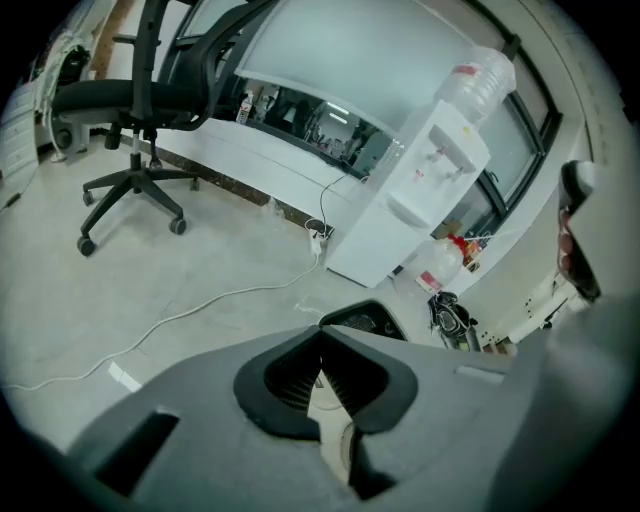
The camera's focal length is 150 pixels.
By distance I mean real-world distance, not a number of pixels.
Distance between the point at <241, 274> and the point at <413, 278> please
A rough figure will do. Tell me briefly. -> Approximately 92 cm.
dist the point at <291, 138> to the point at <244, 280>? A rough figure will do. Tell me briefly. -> It comes to 98 cm.
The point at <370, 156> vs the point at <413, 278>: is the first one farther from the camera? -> yes
